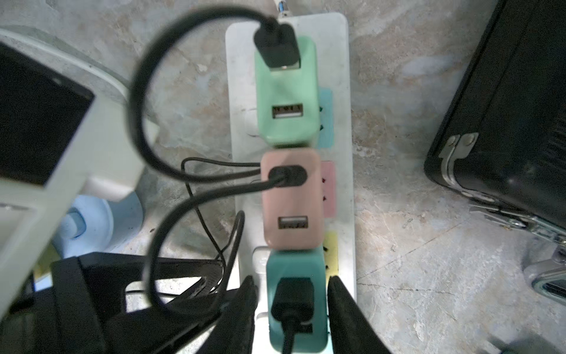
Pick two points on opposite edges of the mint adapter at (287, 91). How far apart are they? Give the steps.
Actual size ≈ 2.5 cm
Edges: (256, 93), (318, 90)
Apparent size = √((318 - 256)² + (93 - 90)²) = 62 px
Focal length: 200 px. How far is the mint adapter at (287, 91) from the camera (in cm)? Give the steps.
Depth = focal length × actual size / apparent size = 200 × 2.5 / 62 = 8.1 cm
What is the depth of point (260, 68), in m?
0.079
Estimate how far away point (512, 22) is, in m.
0.113
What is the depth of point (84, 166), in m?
0.061
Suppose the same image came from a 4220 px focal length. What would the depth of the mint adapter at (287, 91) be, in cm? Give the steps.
Depth = focal length × actual size / apparent size = 4220 × 2.5 / 62 = 170.2 cm
